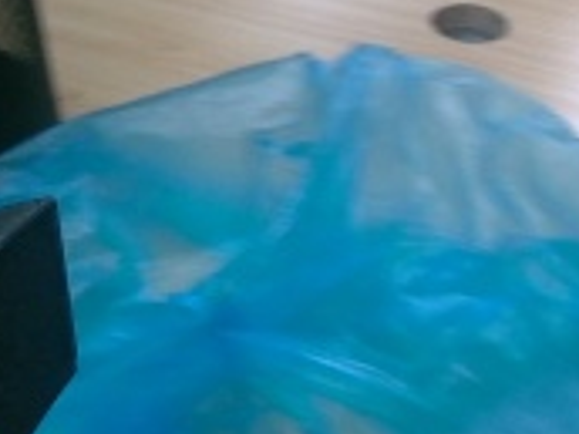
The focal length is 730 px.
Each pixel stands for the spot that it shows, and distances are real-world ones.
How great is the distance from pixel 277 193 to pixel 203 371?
80 mm

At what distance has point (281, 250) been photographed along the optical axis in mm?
290

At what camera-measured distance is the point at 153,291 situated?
0.284m

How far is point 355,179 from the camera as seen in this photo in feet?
0.994

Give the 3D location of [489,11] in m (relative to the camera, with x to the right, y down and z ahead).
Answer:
(0.130, -0.132, 0.455)

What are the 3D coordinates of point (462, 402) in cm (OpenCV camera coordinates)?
(6.0, 6.3, 25.0)

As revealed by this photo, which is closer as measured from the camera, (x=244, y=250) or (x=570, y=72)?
(x=244, y=250)

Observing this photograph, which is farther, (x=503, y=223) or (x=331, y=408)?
(x=503, y=223)

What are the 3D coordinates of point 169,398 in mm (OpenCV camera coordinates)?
(-39, 61, 256)

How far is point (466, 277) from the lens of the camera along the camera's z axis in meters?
0.273

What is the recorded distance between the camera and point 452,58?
0.418m

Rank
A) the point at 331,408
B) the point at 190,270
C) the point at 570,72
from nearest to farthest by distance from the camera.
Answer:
1. the point at 331,408
2. the point at 190,270
3. the point at 570,72

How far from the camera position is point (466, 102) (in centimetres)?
33.9

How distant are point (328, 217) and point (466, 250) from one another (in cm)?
5.6

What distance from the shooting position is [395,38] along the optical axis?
1.421 feet

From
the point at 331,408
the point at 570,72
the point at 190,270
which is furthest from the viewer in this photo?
the point at 570,72

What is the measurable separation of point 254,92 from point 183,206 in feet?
0.229

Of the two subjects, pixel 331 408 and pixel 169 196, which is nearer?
pixel 331 408

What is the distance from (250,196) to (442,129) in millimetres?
92

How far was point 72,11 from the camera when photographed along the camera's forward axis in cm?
46.8

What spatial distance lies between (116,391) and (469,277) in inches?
5.17

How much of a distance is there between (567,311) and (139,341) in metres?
0.156

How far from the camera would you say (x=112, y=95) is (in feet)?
1.315
